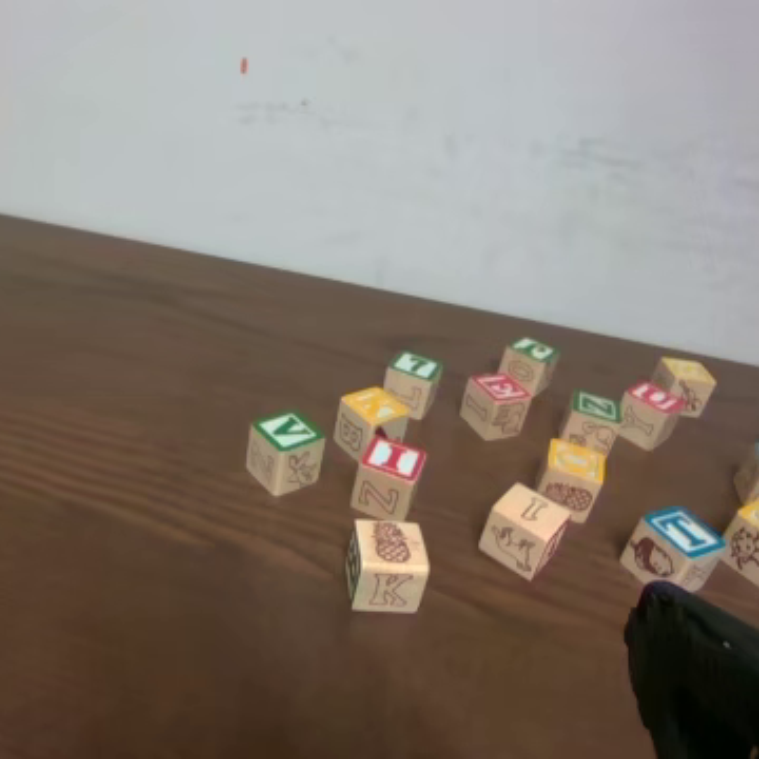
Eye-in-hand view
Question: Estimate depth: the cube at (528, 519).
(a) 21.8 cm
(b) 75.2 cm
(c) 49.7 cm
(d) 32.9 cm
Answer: (d)

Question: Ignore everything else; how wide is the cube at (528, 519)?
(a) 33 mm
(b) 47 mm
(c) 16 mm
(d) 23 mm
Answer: (a)

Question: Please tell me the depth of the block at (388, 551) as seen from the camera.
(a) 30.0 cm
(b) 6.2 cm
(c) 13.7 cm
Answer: (a)

